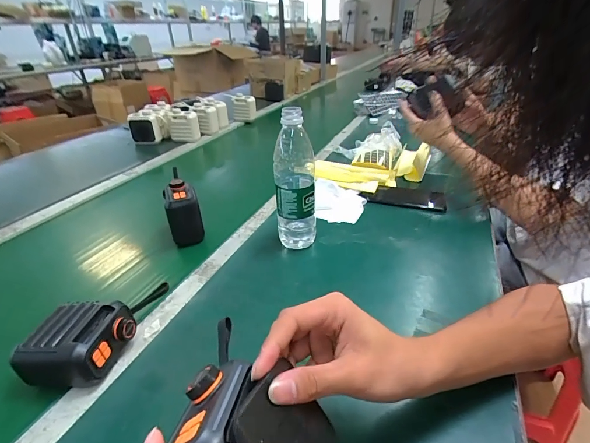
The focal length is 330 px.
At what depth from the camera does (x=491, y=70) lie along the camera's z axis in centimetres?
72.2

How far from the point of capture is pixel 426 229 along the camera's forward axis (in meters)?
0.59

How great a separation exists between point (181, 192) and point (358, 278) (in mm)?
332

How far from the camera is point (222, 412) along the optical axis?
20.2 cm

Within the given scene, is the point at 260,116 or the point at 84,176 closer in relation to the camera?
the point at 84,176

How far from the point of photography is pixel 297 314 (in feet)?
0.81

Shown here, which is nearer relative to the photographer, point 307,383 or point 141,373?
point 307,383

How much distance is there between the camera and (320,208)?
65.8cm

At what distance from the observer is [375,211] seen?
2.132 feet

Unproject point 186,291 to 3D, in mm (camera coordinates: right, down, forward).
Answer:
(-159, 102, 477)

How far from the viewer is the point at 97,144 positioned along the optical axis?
3.431ft

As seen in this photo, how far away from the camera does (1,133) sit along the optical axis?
68.64 inches

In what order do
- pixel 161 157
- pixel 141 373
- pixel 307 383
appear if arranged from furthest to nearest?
1. pixel 161 157
2. pixel 141 373
3. pixel 307 383

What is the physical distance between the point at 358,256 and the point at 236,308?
0.22 m

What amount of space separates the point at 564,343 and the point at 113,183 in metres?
0.90

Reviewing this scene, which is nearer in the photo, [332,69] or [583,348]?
[583,348]

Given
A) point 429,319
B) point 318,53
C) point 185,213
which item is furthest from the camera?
point 318,53

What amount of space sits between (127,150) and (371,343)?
103.1 centimetres

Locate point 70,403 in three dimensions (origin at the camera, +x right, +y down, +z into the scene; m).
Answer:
(-0.232, 0.188, 0.337)

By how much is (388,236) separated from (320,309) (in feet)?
1.17

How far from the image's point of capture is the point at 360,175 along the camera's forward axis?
742 millimetres

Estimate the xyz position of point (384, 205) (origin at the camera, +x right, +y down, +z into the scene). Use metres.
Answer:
(0.183, -0.033, 0.668)

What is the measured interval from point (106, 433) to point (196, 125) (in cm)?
93.4
